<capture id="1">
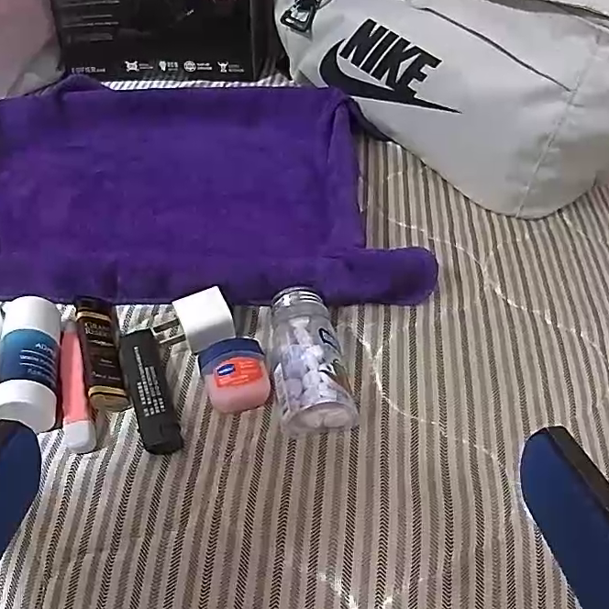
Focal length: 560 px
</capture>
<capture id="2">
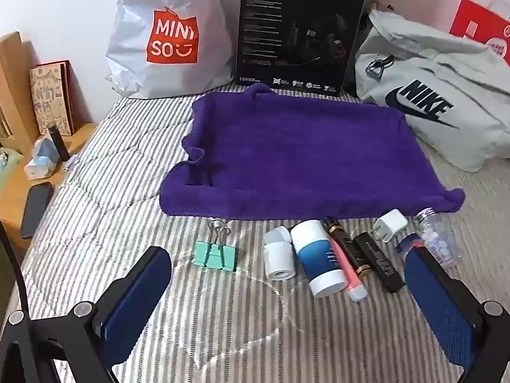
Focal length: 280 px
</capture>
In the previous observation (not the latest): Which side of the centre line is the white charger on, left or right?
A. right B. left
B
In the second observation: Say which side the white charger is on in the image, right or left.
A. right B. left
A
